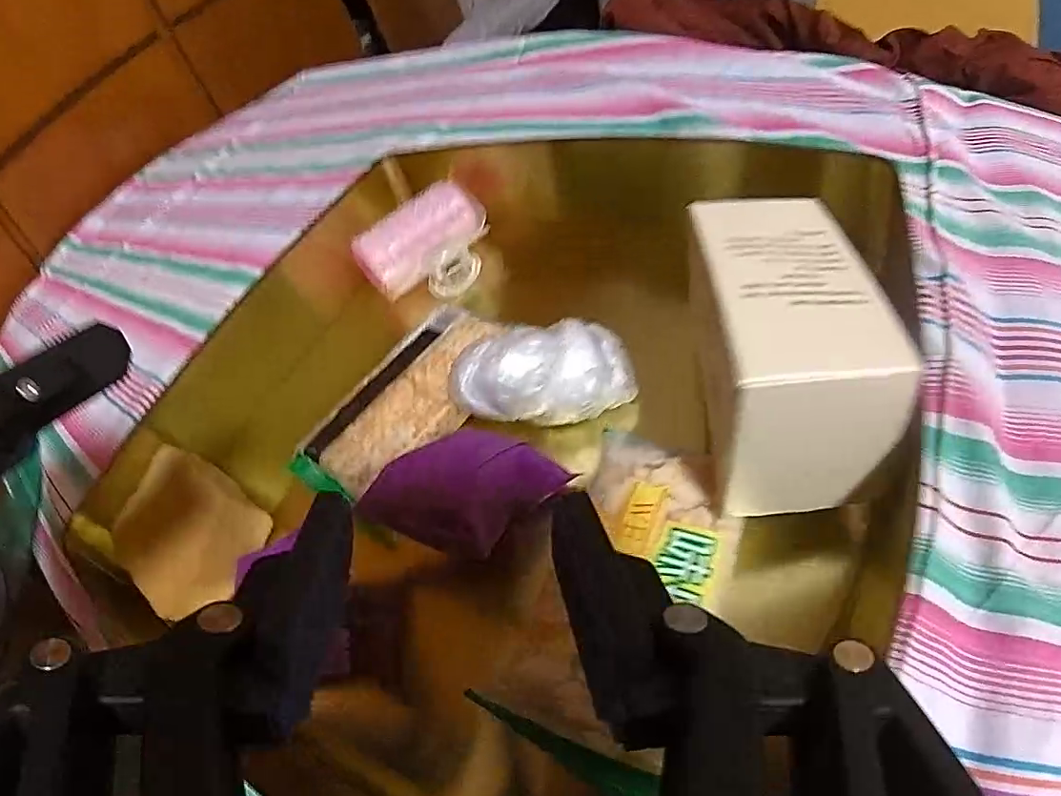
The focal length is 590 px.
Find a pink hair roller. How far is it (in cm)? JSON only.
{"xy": [414, 240], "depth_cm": 30.0}
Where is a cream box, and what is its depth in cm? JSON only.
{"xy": [798, 343], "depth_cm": 12.4}
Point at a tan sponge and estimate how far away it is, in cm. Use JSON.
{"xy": [188, 524], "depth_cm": 20.6}
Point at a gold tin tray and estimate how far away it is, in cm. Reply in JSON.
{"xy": [826, 181], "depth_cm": 20.1}
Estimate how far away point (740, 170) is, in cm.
22.7
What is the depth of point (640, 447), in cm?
18.4
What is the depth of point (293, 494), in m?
0.25
